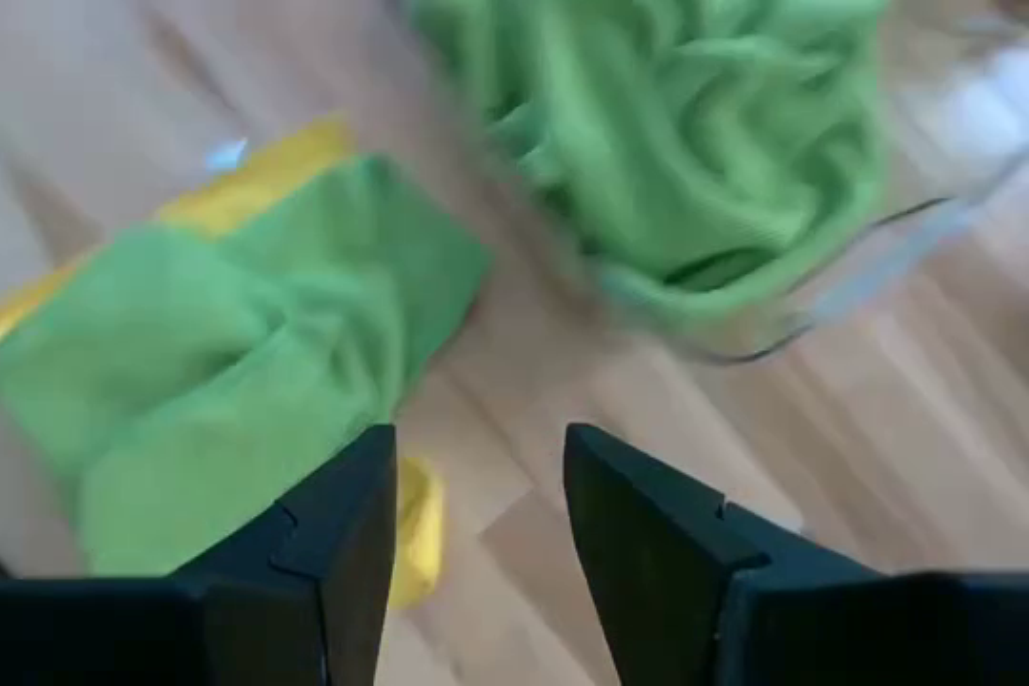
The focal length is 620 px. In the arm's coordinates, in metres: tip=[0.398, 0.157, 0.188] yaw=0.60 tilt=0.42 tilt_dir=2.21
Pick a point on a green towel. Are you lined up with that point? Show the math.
Green towel: at (220, 353)
Spot straight below the gripper: (460, 406)
Offset right in the image ~ -0.104 m
Offset up in the image ~ 0.025 m
Image right, in the arm's axes = (cos(yaw), sin(yaw)) = (cos(0.60), sin(0.60)) = (0.825, 0.565)
Image up, in the arm's axes = (-sin(yaw), cos(yaw)) = (-0.565, 0.825)
Move = offset right * image right + offset up * image up = -0.104 * (0.825, 0.565) + 0.025 * (-0.565, 0.825) = (-0.100, -0.038) m
Target = tip + move = (0.398, 0.157) + (-0.100, -0.038) = (0.298, 0.119) m
Length of the move = sqrt((-0.100)**2 + (-0.038)**2) = 0.107 m
Lined up (within 0.02 m)? 0.107 >= 0.02, so no
